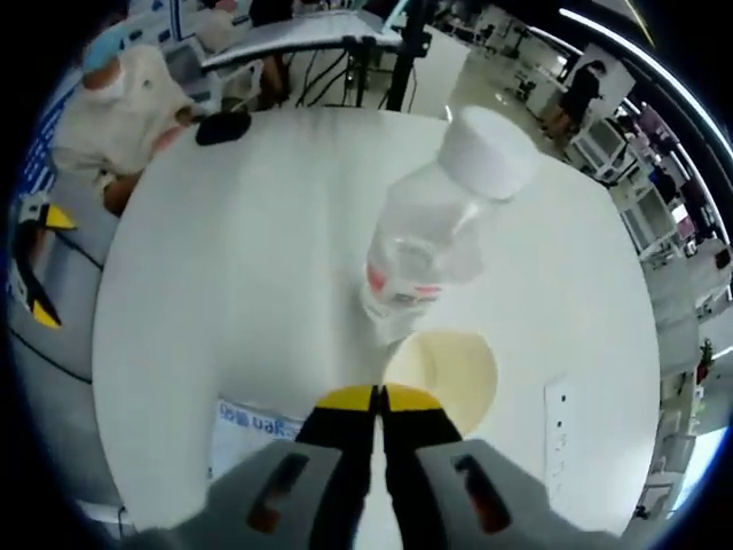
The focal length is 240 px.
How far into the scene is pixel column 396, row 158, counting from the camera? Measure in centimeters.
29.0 cm
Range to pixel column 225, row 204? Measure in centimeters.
22.5 cm
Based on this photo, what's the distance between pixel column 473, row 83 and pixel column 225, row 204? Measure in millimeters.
3835 mm
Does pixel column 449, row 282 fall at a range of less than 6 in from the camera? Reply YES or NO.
YES
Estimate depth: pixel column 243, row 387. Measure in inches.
6.5 in
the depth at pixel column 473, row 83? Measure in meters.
2.398 m
